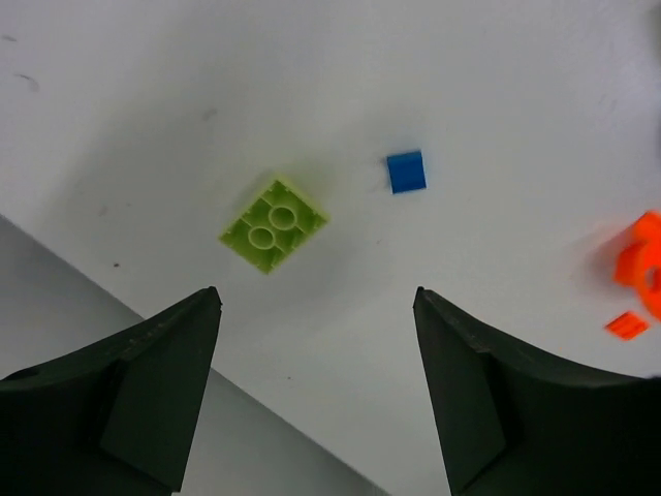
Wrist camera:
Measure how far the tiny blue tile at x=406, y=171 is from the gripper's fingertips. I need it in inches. ~3.0 in.
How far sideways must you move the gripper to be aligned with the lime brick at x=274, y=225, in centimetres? Left: 2.1 cm.
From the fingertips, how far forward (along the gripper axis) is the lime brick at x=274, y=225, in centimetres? ~4.8 cm.
